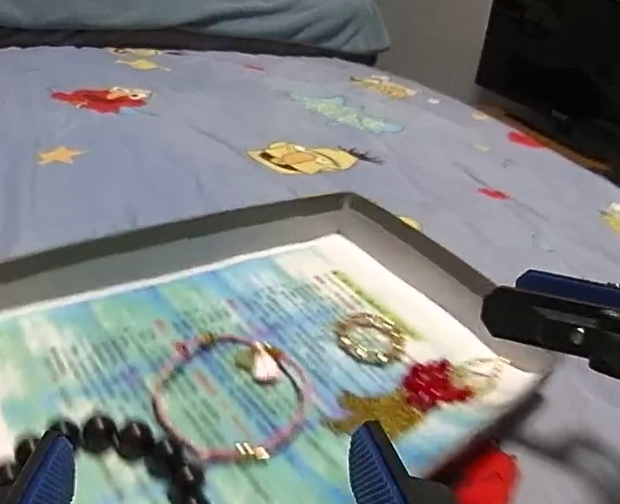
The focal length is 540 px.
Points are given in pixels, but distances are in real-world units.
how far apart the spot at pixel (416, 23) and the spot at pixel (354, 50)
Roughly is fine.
Approximately 106 centimeters.
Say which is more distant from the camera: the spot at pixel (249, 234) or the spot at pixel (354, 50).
The spot at pixel (354, 50).
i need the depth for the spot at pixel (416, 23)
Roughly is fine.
Approximately 210 centimeters.
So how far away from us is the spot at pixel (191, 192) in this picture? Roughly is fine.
Approximately 42 centimeters.
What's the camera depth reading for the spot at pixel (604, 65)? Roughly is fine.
Approximately 135 centimeters.
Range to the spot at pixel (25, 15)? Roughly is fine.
Approximately 84 centimeters.
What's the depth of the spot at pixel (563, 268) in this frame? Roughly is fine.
Approximately 45 centimeters.
